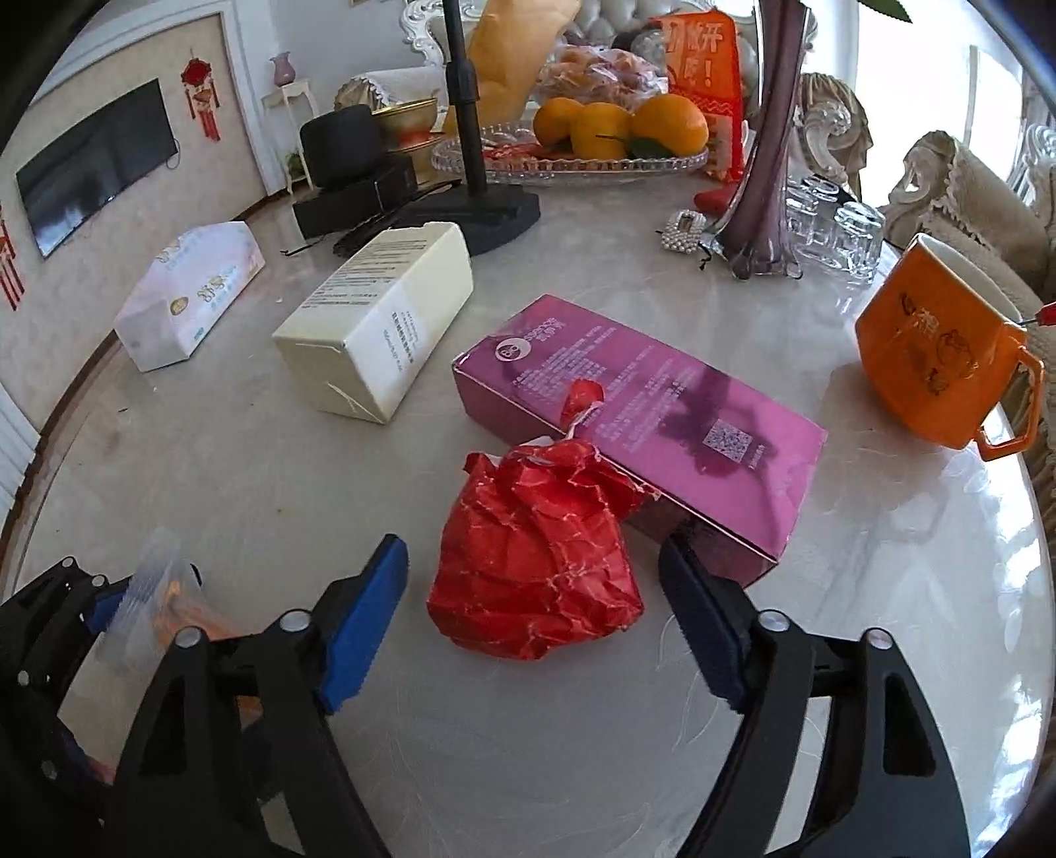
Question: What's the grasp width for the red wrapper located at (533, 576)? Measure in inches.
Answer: 1.8in.

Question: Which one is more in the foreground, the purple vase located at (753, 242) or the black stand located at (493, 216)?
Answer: The purple vase.

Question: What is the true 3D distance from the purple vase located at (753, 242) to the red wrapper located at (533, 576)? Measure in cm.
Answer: 24.7cm.

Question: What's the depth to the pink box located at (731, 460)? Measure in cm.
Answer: 10.7cm.

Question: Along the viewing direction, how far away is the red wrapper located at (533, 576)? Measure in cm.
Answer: 8.8cm.

